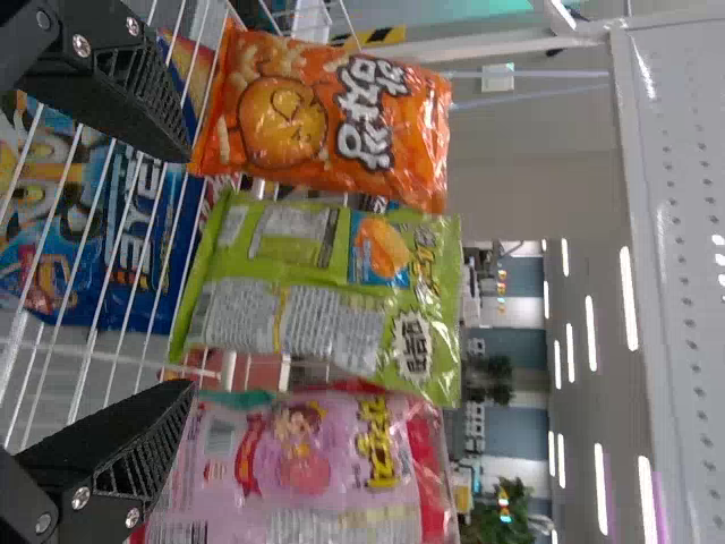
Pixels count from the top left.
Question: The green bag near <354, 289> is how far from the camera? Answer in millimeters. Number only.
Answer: 333

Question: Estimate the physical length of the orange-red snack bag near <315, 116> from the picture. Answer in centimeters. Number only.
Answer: 20.9

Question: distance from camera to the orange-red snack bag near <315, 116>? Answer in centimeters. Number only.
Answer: 37.5

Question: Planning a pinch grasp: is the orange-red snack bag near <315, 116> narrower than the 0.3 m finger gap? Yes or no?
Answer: yes

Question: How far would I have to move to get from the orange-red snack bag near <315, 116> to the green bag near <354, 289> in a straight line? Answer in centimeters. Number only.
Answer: 15.4

